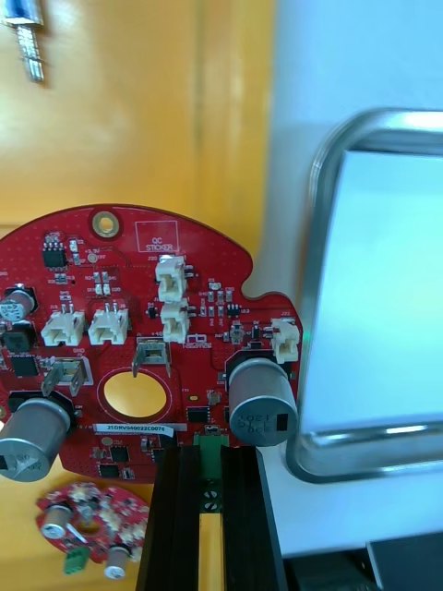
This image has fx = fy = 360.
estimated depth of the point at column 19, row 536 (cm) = 27.9
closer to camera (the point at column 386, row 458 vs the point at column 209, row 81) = point at column 209, row 81
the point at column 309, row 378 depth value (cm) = 27.3
